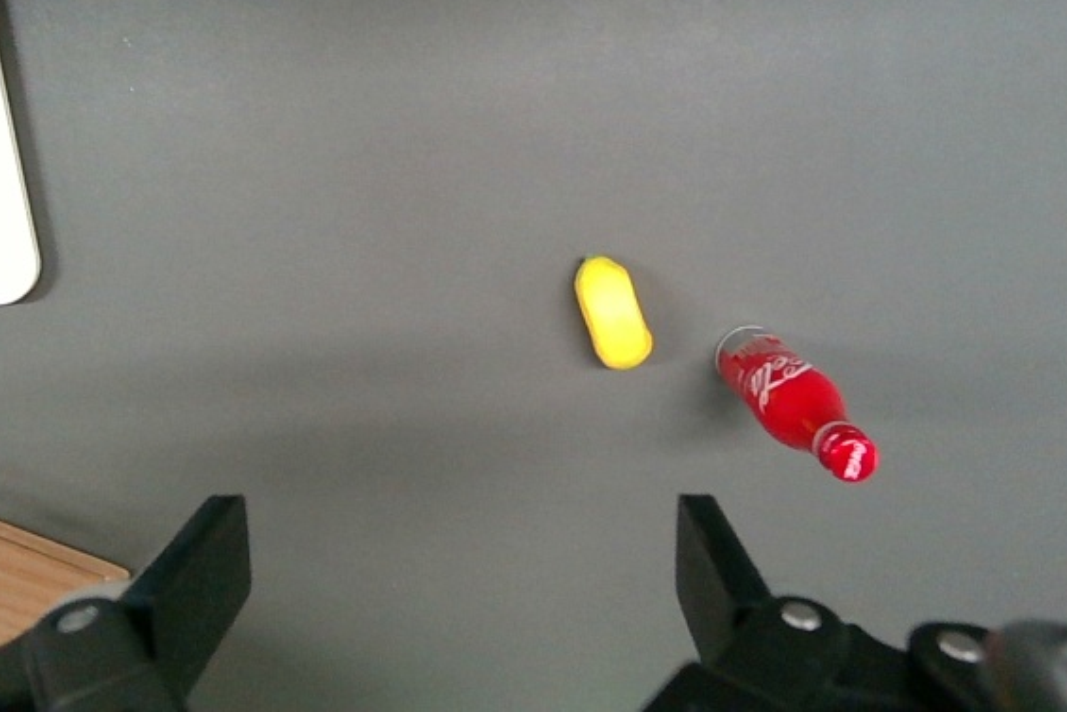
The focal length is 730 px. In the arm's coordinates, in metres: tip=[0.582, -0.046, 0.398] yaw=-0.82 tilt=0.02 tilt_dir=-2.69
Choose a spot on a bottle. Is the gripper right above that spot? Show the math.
Bottle: at (796, 401)
Where the gripper would land: (492, 251)
Offset right in the image ≈ 0.187 m
Offset up in the image ≈ -0.081 m
Image right, in the arm's axes = (cos(yaw), sin(yaw)) = (cos(-0.82), sin(-0.82)) = (0.682, -0.731)
Image up, in the arm's axes = (-sin(yaw), cos(yaw)) = (0.731, 0.682)
Move = offset right × image right + offset up × image up = 0.187 × (0.682, -0.731) + (-0.081) × (0.731, 0.682) = (0.068, -0.192) m
Goal = tip + move = (0.582, -0.046) + (0.068, -0.192) = (0.650, -0.238) m
Length of the move = √(0.068² + (-0.192)²) = 0.204 m
Lined up (within 0.02 m)? 0.204 ≥ 0.02, so no
